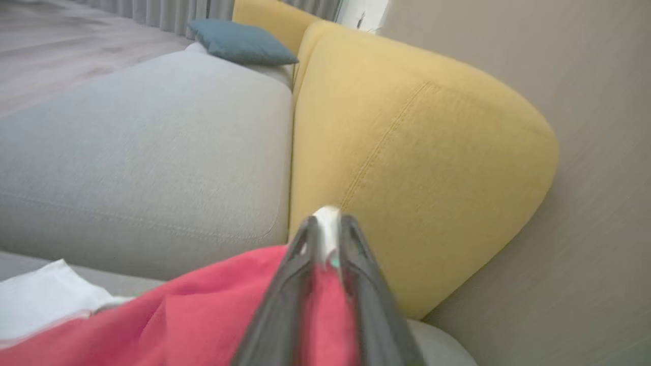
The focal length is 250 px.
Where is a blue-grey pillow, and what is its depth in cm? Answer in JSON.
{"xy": [240, 43], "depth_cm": 122.8}
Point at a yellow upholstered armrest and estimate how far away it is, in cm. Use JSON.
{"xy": [267, 14], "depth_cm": 208.2}
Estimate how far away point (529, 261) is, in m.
0.377
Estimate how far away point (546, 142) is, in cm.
30.5
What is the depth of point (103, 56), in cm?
160.5
